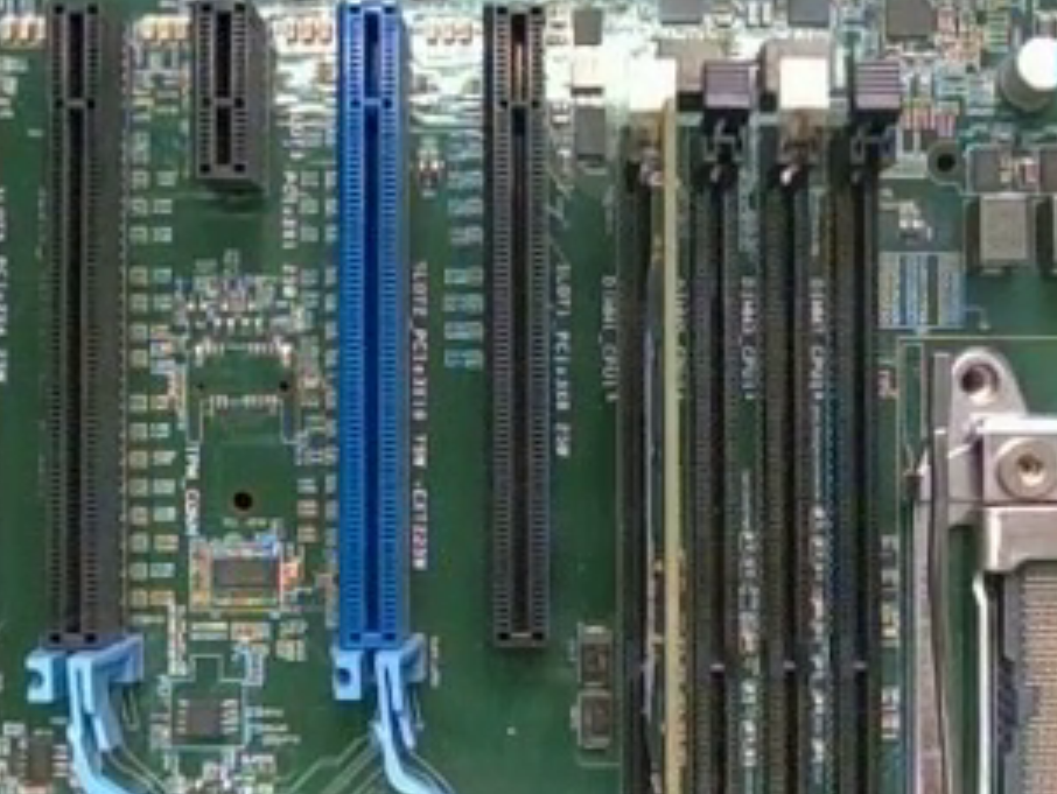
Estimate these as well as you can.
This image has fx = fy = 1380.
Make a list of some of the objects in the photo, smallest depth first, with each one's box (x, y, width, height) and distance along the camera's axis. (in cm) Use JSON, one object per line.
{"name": "black RAM slot", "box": [189, 0, 84, 196], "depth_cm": 19.3}
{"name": "black RAM slot", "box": [46, 3, 80, 644], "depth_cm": 19.4}
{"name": "black RAM slot", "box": [483, 3, 70, 644], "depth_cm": 19.8}

